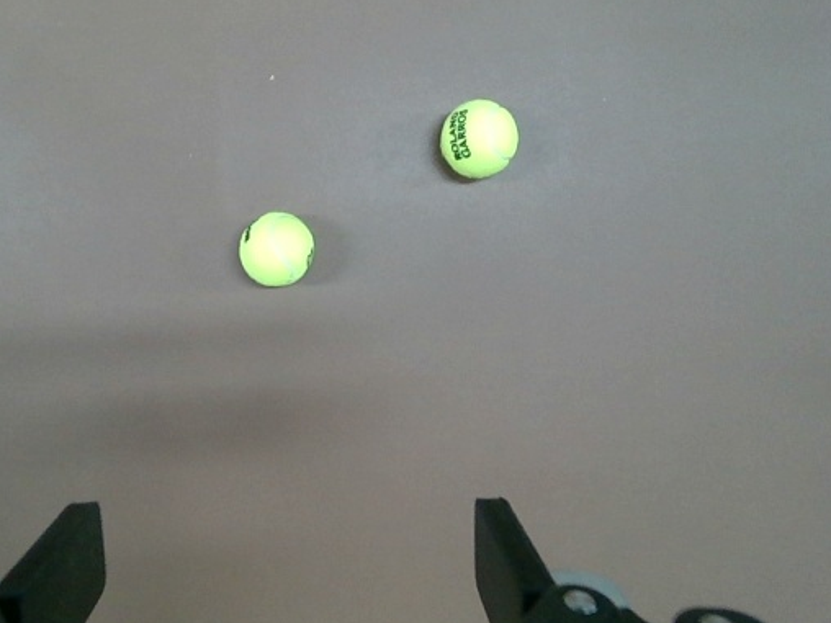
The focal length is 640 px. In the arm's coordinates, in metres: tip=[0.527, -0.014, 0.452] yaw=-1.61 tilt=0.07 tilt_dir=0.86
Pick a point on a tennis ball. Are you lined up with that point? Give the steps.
Tennis ball: at (278, 249)
Spot straight below the gripper: (340, 306)
Error right in the image ≈ -0.051 m
Error up in the image ≈ 0.058 m
Image right, in the arm's axes = (cos(yaw), sin(yaw)) = (cos(-1.61), sin(-1.61)) = (-0.039, -0.999)
Image up, in the arm's axes = (-sin(yaw), cos(yaw)) = (0.999, -0.039)
Move = error right × image right + error up × image up = -0.051 × (-0.039, -0.999) + 0.058 × (0.999, -0.039) = (0.060, 0.049) m
Target = tip + move = (0.527, -0.014) + (0.060, 0.049) = (0.587, 0.035) m
Distance to move = √(0.060² + 0.049²) = 0.077 m
Lined up (within 0.02 m)? 0.077 ≥ 0.02, so no
